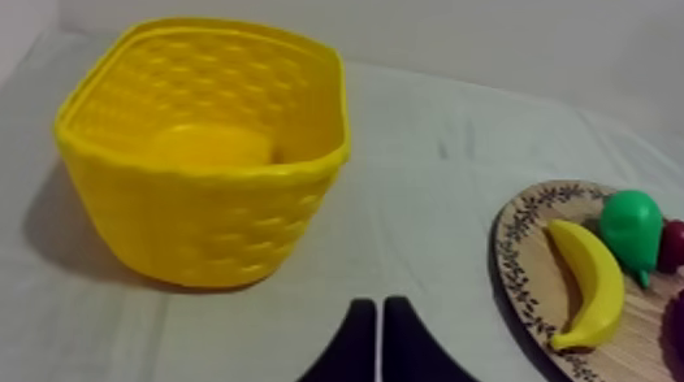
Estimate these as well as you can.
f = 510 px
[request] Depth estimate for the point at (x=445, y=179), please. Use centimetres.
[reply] Its depth is about 50.2 centimetres.
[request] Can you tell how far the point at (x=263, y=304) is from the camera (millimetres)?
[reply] The point at (x=263, y=304) sits about 343 millimetres away.
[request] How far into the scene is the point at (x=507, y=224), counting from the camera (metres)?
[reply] I'd say 0.446 metres.
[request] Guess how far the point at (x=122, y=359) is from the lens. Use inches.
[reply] Approximately 11.2 inches.
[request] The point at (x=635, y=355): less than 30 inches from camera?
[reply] yes
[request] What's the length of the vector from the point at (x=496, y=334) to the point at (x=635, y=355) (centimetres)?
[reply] approx 13.3 centimetres
